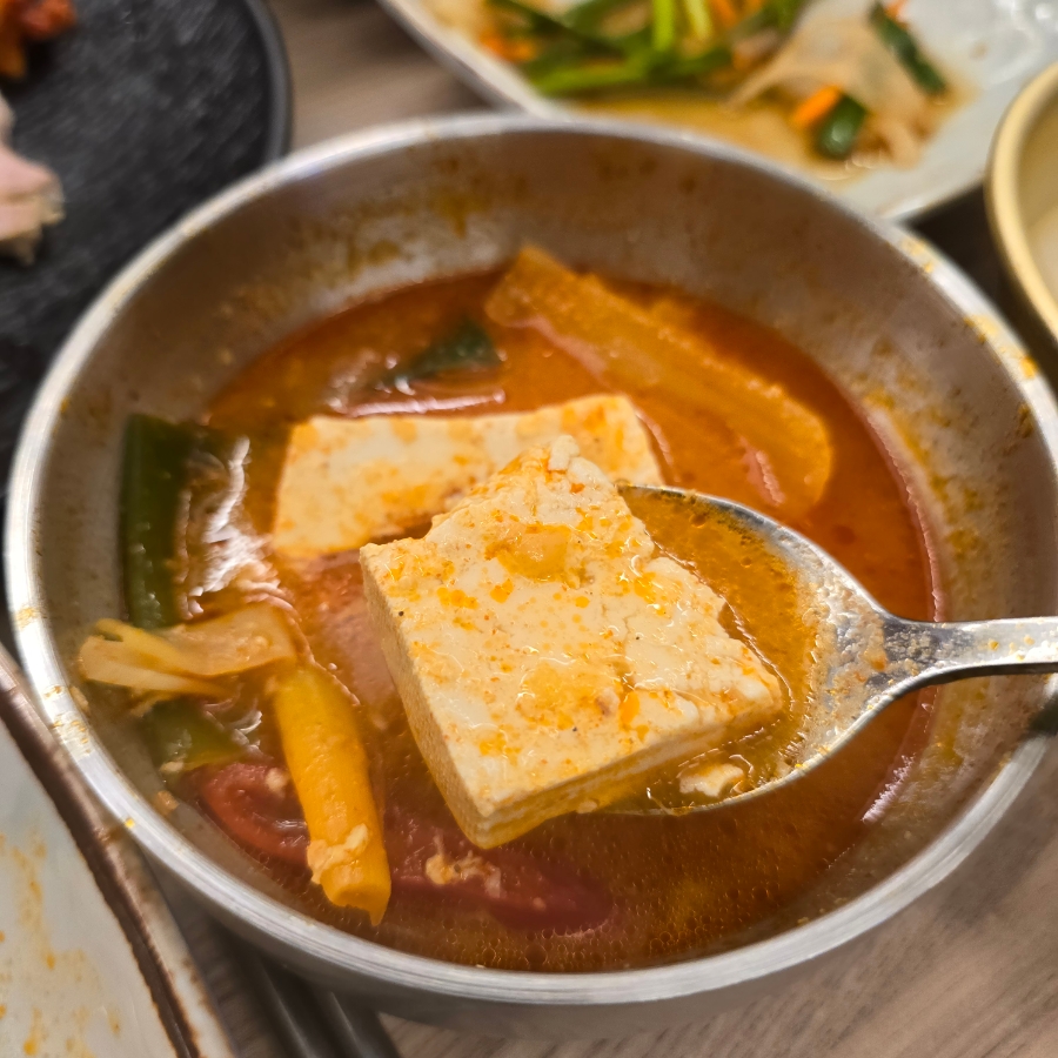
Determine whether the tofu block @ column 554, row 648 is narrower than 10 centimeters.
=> yep
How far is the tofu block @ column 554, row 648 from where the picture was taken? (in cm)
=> 16.4 centimeters
